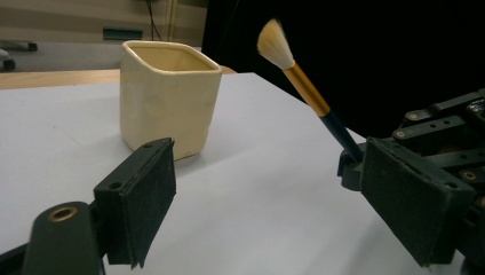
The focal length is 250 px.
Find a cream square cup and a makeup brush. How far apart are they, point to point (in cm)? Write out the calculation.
Cream square cup: at (171, 76), depth ≈ 21.0 cm
Makeup brush: at (273, 48), depth ≈ 10.0 cm
Gap across the image ≈ 7.5 cm
Depth gap = 21.0 - 10.0 = 11.0 cm
Straight-line distance = √(gap across the image² + depth gap²) = √(7.5² + 11.0²) = 13.3 cm
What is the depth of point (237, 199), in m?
0.260
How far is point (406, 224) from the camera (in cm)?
7.4
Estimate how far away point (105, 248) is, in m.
0.066
